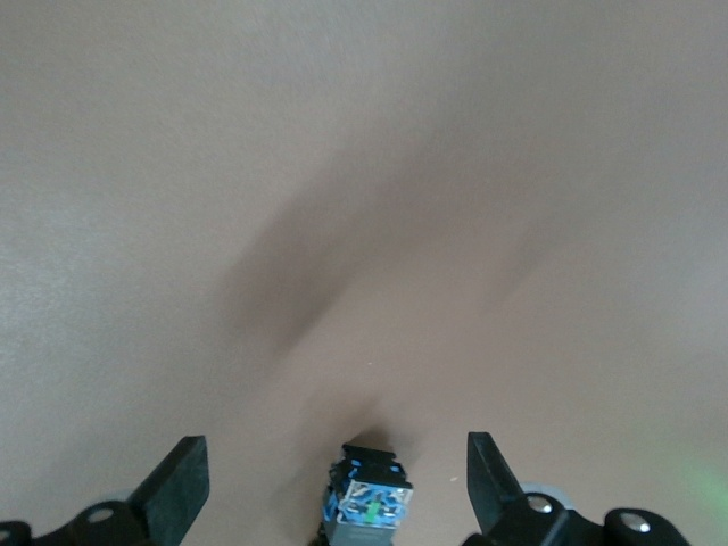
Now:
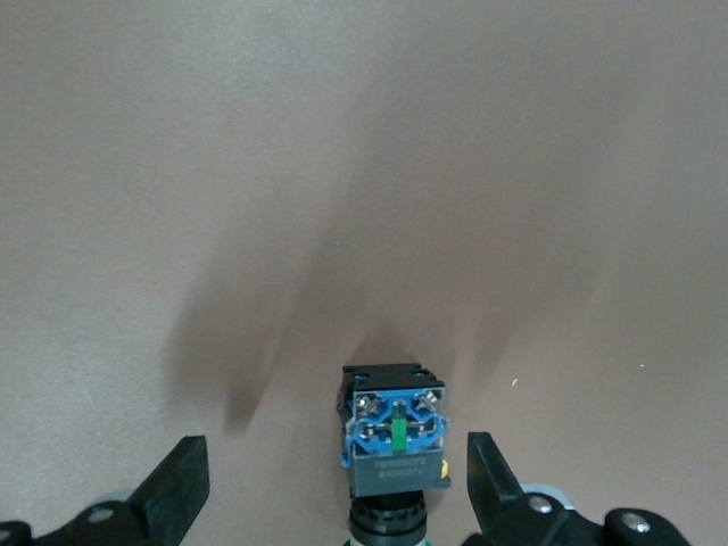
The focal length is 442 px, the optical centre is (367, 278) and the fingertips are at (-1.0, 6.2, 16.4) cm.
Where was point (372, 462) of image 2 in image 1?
[348, 527]
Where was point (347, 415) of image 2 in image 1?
[342, 491]
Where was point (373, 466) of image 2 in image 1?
[348, 530]
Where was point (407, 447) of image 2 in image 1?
[374, 521]
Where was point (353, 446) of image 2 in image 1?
[339, 512]
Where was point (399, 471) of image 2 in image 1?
[363, 536]
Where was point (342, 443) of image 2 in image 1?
[326, 498]
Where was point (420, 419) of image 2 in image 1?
[388, 504]
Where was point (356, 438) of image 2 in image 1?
[344, 509]
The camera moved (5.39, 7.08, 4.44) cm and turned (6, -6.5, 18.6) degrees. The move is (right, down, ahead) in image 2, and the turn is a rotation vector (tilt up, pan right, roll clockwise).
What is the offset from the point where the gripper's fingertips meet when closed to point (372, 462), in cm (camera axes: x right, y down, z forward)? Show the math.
Match in image 1: (348, 527)
Lens distortion: small
Without the rotation = (348, 527) rotated by (-6, 6.5, -18.6) degrees = (493, 579)
Parallax in x = 493 - 372 = 121 px
Pixels from centre = 493 - 367 = 126 px
Depth = (focal length * move right - pixels from centre * move ahead) / parallax = (442 * 5.39 - 126 * 4.44) / 121 = (2382.38 - 559.44) / 121 = 1822.94 / 121 = 15.1 cm
Right of the camera = (x - centre x) * depth / focal length = (372 - 367) * 15.1 / 442 = 0.2 cm
Down from the camera = (y - centre y) * depth / focal length = (462 - 278) * 15.1 / 442 = 6.3 cm
From the fingertips = (right, down, depth) - fingertips = (0.2, 6.3, 15.1) - (-1.0, 6.2, 16.4) = (1.2, 0.1, -1.3) cm
Between the fingers? yes
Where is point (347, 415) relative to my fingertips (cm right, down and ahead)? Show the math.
Match in image 1: (342, 491)
Lens distortion: small
Without the rotation = (342, 491) rotated by (-6, 6.5, -18.6) degrees = (473, 541)
Parallax in x = 473 - 347 = 126 px
Pixels from centre = 473 - 367 = 106 px
Depth = (focal length * move right - pixels from centre * move ahead) / parallax = (442 * 5.39 - 106 * 4.44) / 126 = (2382.38 - 470.64) / 126 = 1911.74 / 126 = 15.2 cm
Right of the camera = (x - centre x) * depth / focal length = (347 - 367) * 15.2 / 442 = -0.7 cm
Down from the camera = (y - centre y) * depth / focal length = (415 - 278) * 15.2 / 442 = 4.7 cm
From the fingertips = (right, down, depth) - fingertips = (-0.7, 4.7, 15.2) - (-1.0, 6.2, 16.4) = (0.3, -1.5, -1.2) cm
Between the fingers? maybe
